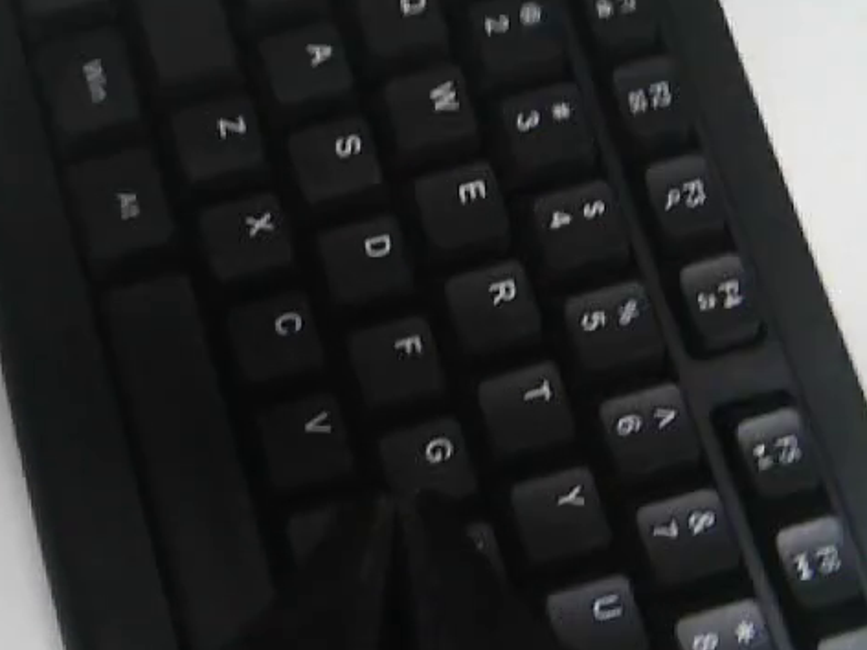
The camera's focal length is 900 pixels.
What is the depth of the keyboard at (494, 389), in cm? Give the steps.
Physical size ≈ 14.9 cm
Endpoints: (10, 389), (858, 389)
Size in pixels = 858 − 10 = 848 px
Distance = focal length × physical size / size in pixels = 900 × 14.9 / 848 = 15.8 cm
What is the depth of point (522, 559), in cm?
15.2
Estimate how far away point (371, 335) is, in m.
0.157
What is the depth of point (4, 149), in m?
0.166
